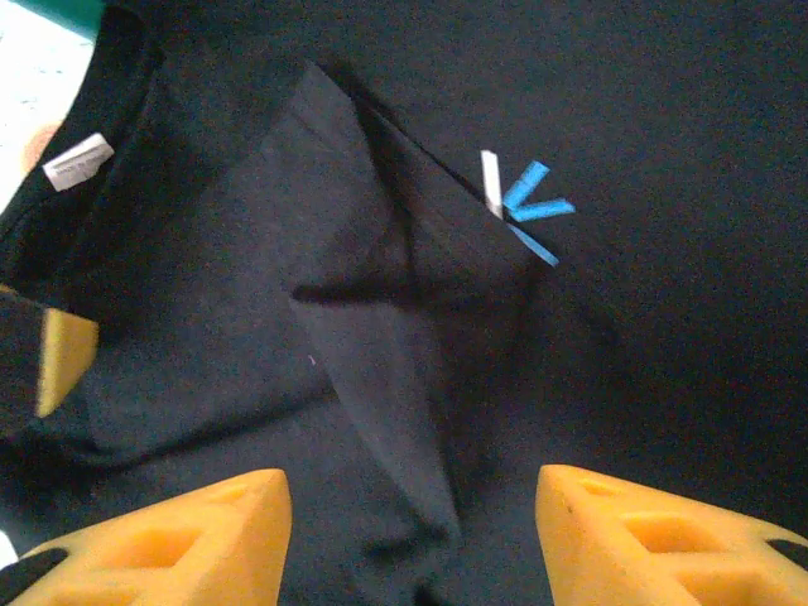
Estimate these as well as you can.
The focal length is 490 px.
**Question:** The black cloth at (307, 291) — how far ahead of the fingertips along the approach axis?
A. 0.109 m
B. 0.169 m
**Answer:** A. 0.109 m

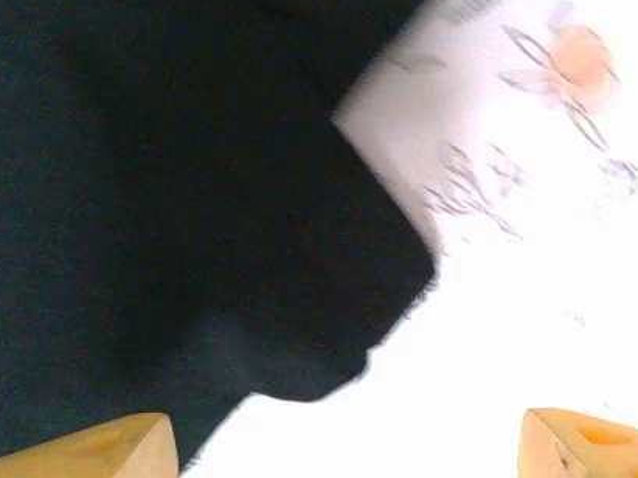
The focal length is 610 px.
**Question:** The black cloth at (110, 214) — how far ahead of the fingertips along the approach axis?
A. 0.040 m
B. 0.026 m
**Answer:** A. 0.040 m

